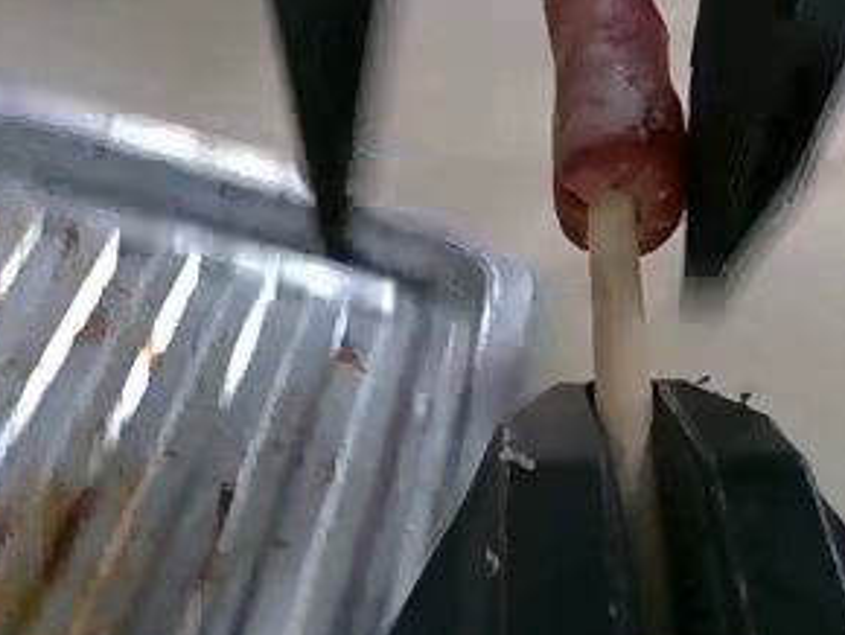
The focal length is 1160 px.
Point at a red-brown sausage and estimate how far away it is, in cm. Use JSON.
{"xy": [613, 106], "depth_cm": 11.5}
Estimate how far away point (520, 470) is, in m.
0.077
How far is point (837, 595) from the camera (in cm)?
6.6
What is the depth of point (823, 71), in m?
0.095
